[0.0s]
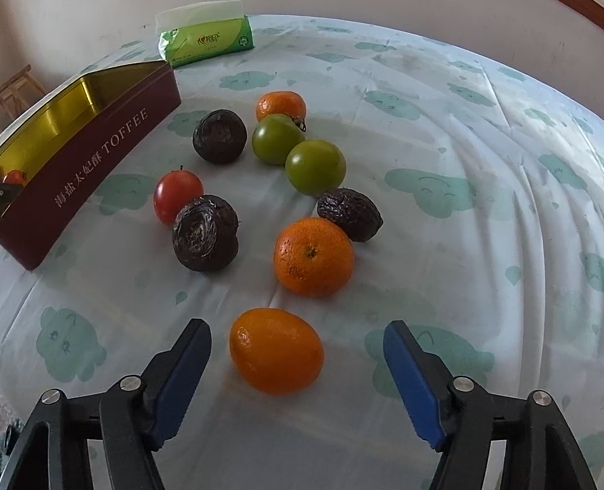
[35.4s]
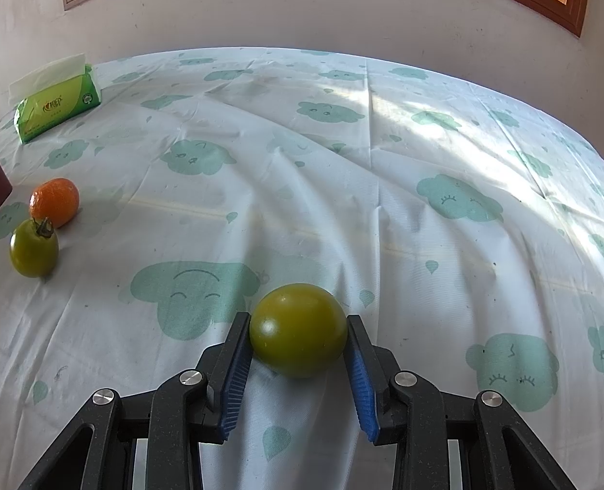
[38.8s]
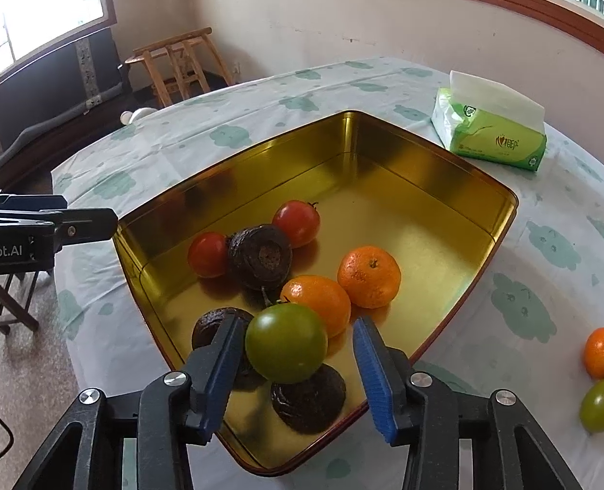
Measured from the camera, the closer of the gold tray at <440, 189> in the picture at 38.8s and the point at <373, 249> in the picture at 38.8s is the point at <373, 249> in the picture at 38.8s.
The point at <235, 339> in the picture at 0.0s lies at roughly 112 millimeters from the camera.
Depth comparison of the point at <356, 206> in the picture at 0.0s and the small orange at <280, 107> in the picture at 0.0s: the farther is the small orange at <280, 107> in the picture at 0.0s.
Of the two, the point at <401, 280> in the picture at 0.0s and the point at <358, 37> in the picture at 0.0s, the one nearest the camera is the point at <401, 280> in the picture at 0.0s.
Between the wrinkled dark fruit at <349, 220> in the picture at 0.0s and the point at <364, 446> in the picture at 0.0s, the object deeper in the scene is the wrinkled dark fruit at <349, 220> in the picture at 0.0s.
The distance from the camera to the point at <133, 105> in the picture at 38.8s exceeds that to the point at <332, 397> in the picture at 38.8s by 1557 millimeters.
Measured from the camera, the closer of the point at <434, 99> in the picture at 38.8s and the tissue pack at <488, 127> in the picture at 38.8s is the tissue pack at <488, 127> in the picture at 38.8s.
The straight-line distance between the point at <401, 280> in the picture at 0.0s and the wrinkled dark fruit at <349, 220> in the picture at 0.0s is 44 millimeters.
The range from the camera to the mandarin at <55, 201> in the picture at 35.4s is 144 millimeters.
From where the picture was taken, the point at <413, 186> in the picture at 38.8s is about 255 millimeters away.
